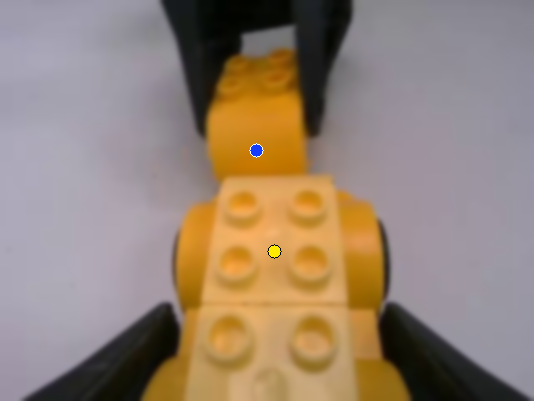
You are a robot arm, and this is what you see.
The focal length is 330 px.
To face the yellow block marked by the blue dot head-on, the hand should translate 0.006 meters to the left and 0.040 meters up.
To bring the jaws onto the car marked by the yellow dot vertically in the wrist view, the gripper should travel 0.028 meters up.
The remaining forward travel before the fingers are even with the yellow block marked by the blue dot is 0.036 meters.
